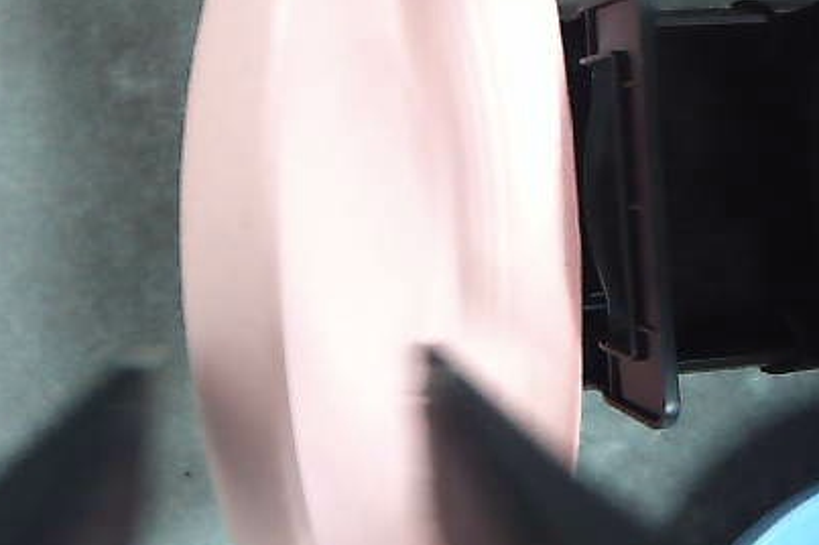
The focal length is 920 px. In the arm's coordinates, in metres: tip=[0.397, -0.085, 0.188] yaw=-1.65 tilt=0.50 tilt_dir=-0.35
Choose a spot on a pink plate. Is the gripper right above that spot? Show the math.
Pink plate: pixel (381, 208)
Where the gripper would land: (293, 375)
Gap right in the picture ~ 0.036 m
Gap up in the picture ~ 0.028 m
Picture right, in the arm's axes = (cos(yaw), sin(yaw)) = (cos(-1.65), sin(-1.65)) = (-0.079, -0.997)
Picture up, in the arm's axes = (-sin(yaw), cos(yaw)) = (0.997, -0.079)
Move = gap right * picture right + gap up * picture up = 0.036 * (-0.079, -0.997) + 0.028 * (0.997, -0.079) = (0.025, -0.038) m
New position = tip + move = (0.397, -0.085) + (0.025, -0.038) = (0.422, -0.123) m
Distance to move = sqrt(0.025**2 + (-0.038)**2) = 0.045 m
Lined up (within 0.02 m)? 0.045 >= 0.02, so no
